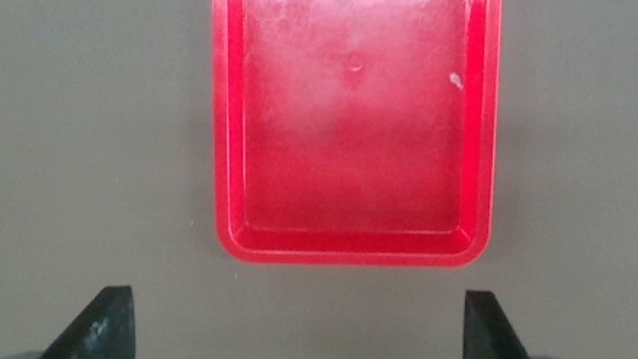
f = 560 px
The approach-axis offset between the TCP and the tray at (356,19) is 0.395 metres.
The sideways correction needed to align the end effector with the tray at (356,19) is 0.029 metres to the right.
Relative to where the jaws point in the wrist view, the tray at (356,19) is 0.091 metres up.
